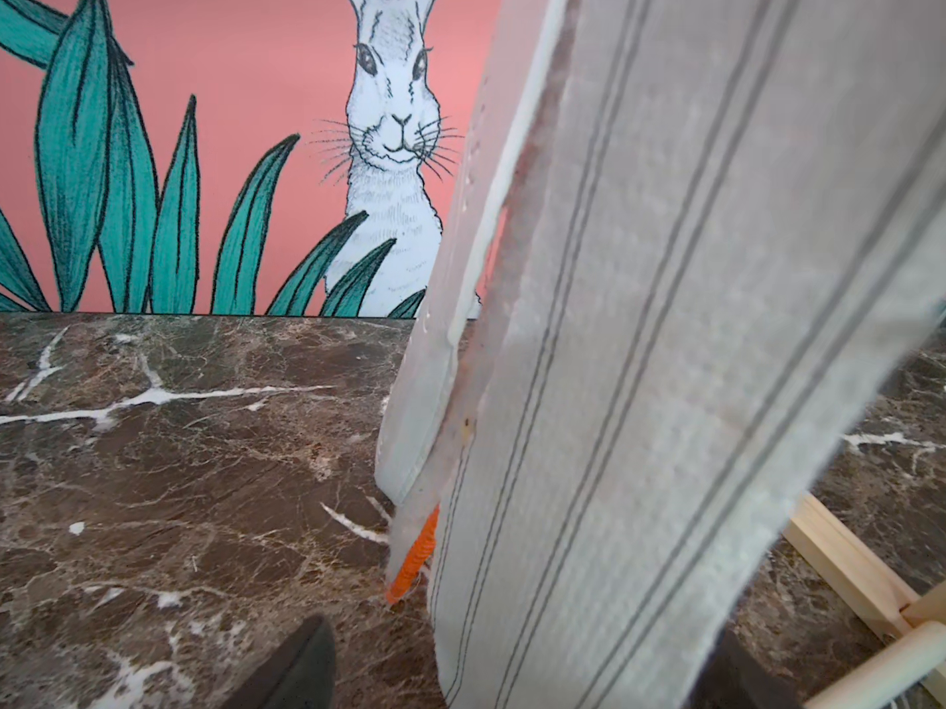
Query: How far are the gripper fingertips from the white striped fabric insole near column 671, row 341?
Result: 0.071 m
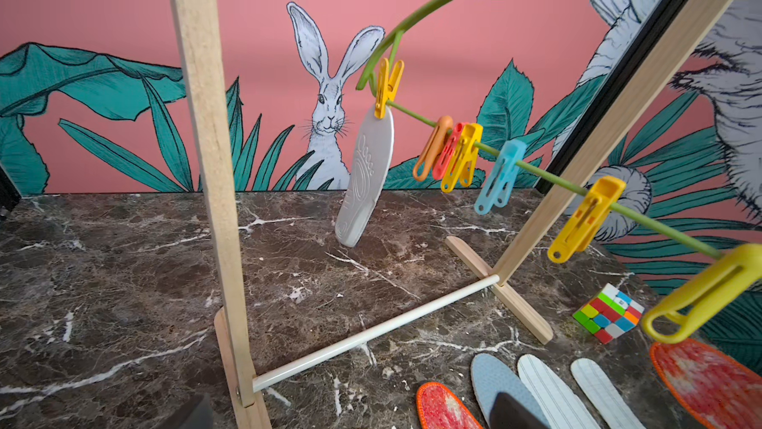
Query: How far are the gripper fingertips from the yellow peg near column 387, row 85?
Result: 0.305 m
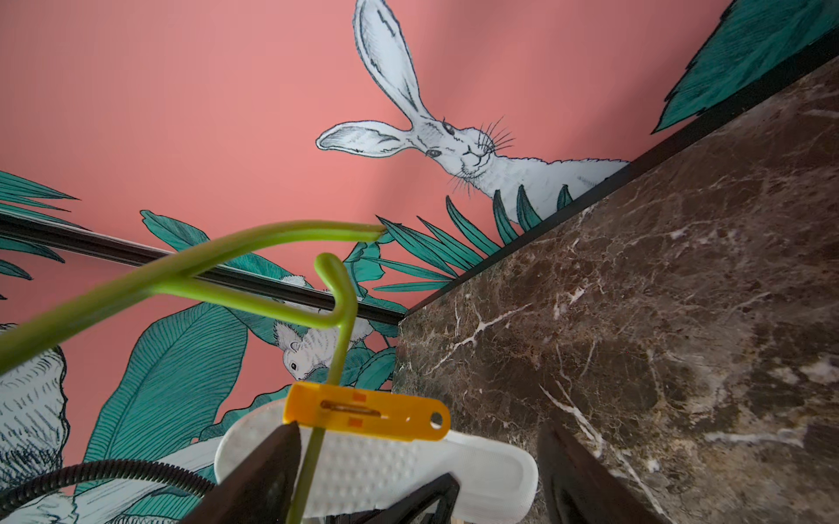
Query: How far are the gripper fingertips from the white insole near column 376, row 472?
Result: 0.122 m
